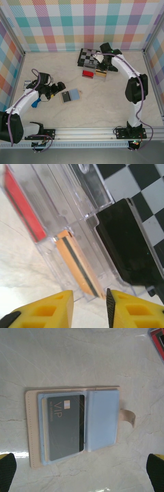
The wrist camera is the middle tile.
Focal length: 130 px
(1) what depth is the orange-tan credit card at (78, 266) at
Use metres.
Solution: Approximately 0.161 metres.
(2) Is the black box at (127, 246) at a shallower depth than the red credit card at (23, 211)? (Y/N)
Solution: Y
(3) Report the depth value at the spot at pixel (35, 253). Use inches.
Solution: The camera is 8.4 inches from the spot at pixel (35, 253).
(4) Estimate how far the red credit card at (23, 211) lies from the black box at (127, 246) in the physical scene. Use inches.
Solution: Around 5.7 inches, point to point.
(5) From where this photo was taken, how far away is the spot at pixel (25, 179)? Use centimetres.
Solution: It's 20.5 centimetres away.
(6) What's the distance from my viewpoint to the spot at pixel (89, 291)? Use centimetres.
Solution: I'd say 17.2 centimetres.
